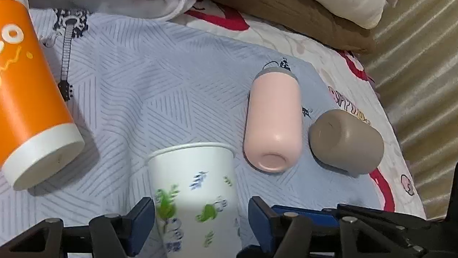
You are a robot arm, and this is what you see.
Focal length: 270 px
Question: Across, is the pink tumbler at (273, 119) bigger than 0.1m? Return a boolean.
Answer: false

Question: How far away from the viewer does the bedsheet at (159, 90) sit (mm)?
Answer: The distance between the lens and the bedsheet at (159, 90) is 268mm.

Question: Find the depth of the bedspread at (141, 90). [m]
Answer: Relative to the camera, the bedspread at (141, 90) sits at a depth of 0.255m.

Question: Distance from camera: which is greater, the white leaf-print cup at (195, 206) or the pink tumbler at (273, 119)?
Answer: Between the pink tumbler at (273, 119) and the white leaf-print cup at (195, 206), the one that lies farther from the camera is the pink tumbler.

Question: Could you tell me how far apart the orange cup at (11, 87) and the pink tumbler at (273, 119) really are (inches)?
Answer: Between the orange cup at (11, 87) and the pink tumbler at (273, 119), the distance is 8.8in.

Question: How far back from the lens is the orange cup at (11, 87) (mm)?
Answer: From the lens, the orange cup at (11, 87) is about 128mm away.

